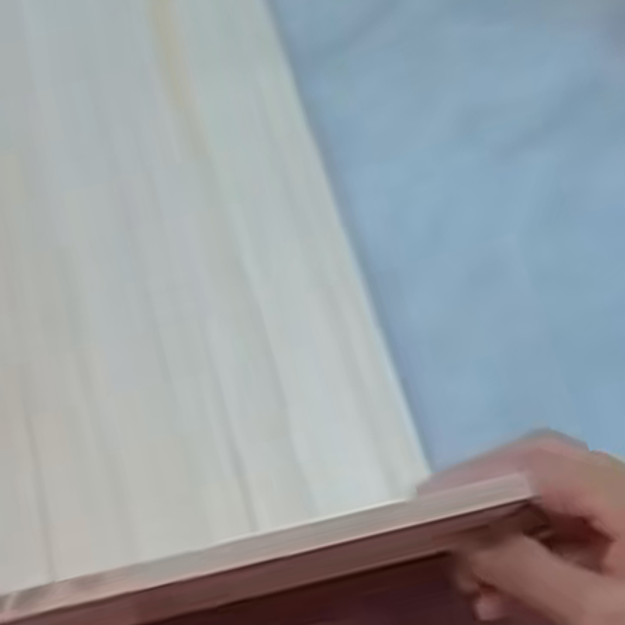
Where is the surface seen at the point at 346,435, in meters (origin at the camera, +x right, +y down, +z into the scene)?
(0.013, 0.052, 0.449)

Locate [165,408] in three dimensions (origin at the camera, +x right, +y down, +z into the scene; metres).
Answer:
(-0.067, 0.043, 0.449)

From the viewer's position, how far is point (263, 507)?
1.424ft

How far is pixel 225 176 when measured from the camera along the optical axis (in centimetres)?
48.8

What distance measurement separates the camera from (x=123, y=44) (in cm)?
51.6

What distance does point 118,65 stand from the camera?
0.511m

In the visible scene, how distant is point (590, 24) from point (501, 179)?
0.101 meters

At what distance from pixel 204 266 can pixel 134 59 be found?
126mm

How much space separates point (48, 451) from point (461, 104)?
0.277m

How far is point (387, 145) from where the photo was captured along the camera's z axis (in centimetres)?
52.1

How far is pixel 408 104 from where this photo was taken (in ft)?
1.741

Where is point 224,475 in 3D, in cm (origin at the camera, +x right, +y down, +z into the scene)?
(-3.9, 6.9, 44.0)

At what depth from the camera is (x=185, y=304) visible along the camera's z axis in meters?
0.467

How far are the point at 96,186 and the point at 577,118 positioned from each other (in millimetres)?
252

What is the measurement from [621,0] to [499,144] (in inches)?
4.14

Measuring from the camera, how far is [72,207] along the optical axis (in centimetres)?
47.7

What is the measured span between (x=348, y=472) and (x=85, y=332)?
0.433ft

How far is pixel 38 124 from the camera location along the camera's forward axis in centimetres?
49.2
